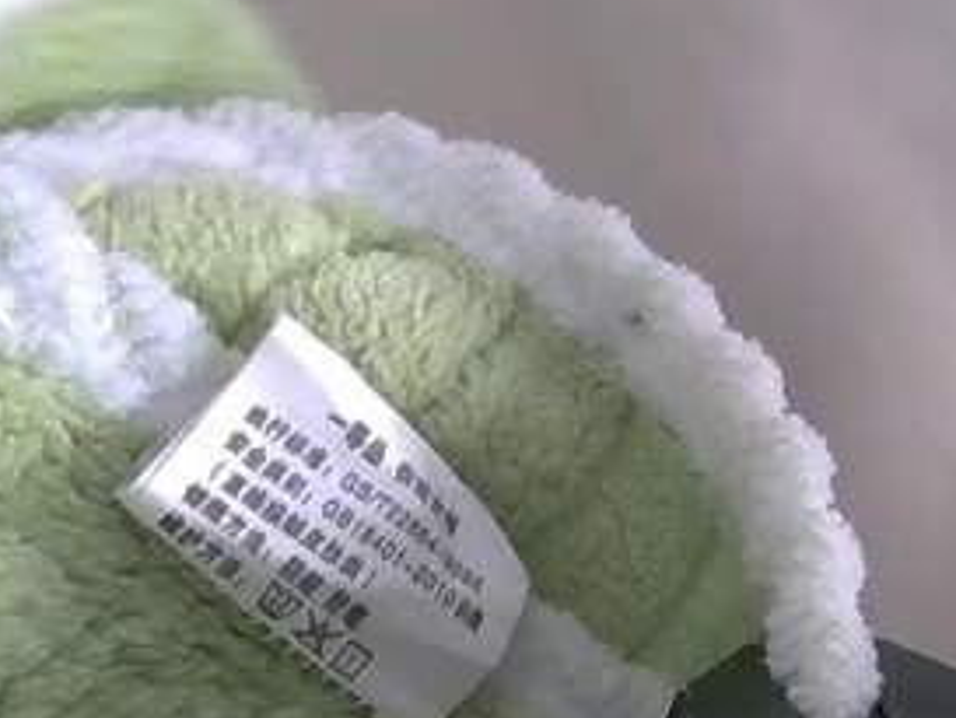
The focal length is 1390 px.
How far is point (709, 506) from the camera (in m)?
0.102
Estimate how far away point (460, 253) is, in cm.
10.9
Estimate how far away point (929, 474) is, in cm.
25.1
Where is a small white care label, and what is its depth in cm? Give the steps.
Location: (320, 530)
Edges: (205, 406), (489, 677)
Size in pixels = √((489 − 205)² + (677 − 406)²) = 393 px
True size ≈ 2.8 cm
Distance = focal length × true size / size in pixels = 1390 × 2.8 / 393 = 9.9 cm
